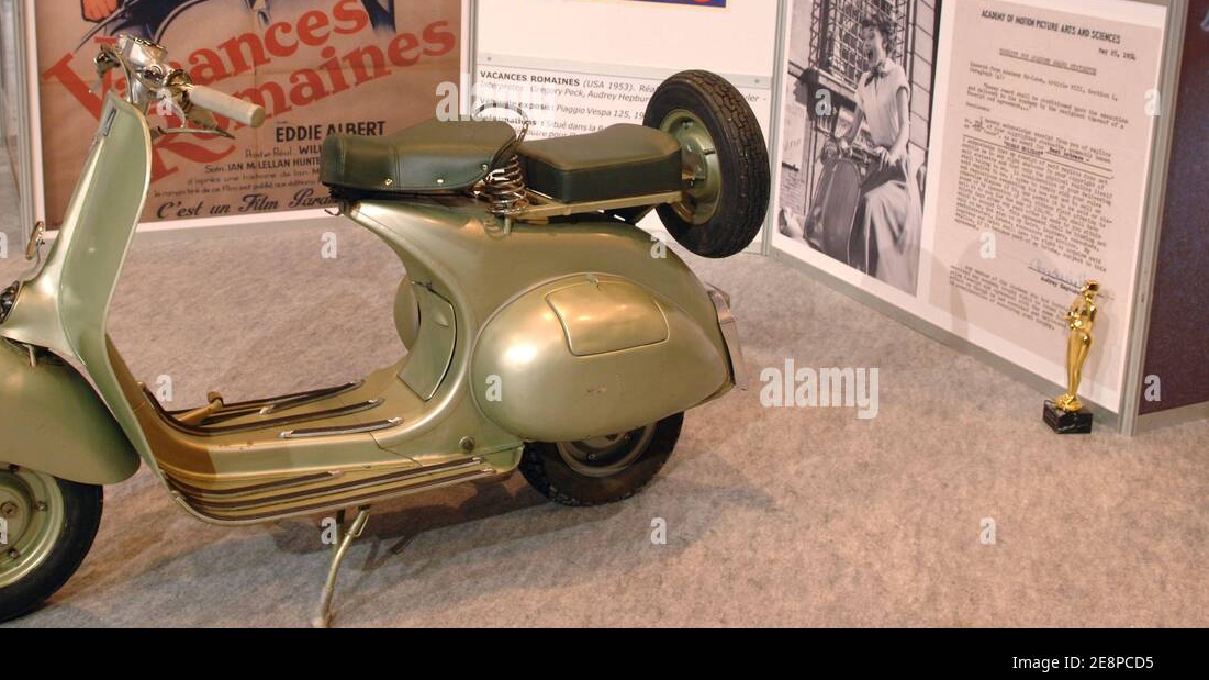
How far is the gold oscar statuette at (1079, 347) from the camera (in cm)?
341.8
